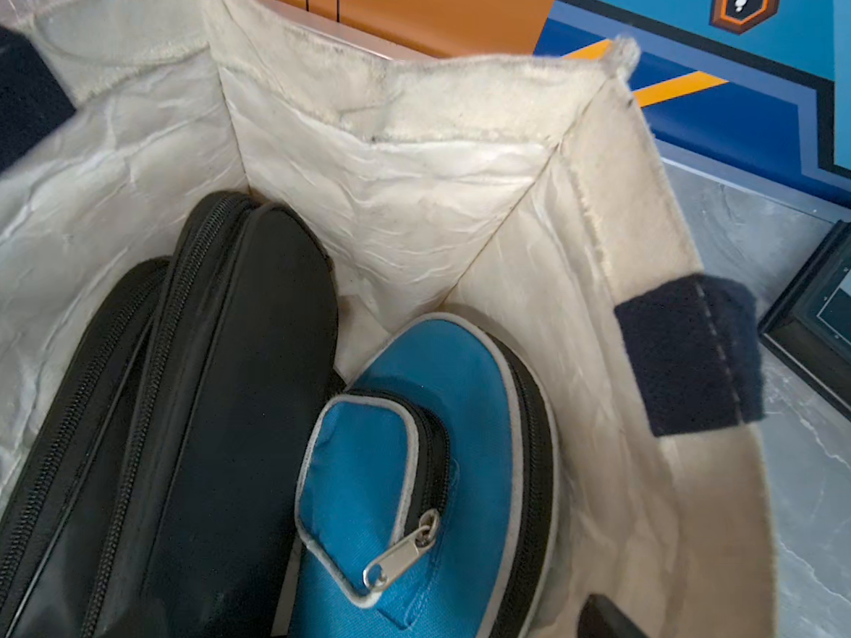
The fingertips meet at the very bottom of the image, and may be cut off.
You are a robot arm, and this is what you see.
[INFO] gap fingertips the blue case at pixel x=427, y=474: 4 in
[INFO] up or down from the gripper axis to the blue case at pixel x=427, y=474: down
